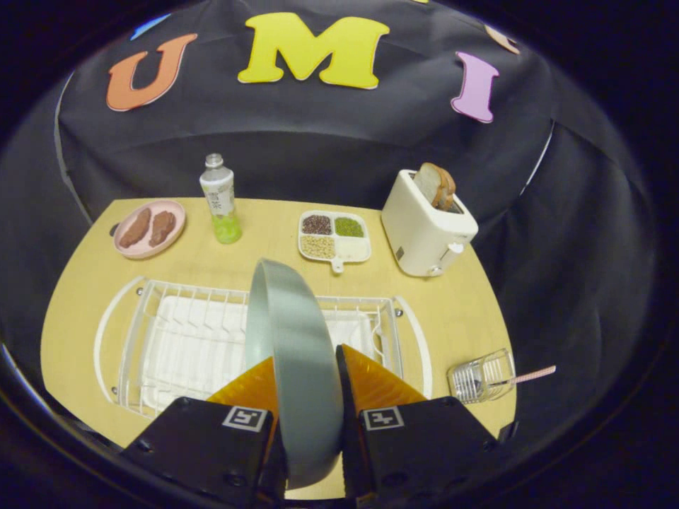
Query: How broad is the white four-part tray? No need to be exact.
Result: 17 centimetres
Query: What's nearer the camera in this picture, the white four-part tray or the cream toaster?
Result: the cream toaster
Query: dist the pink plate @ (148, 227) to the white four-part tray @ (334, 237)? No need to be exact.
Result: 49 centimetres
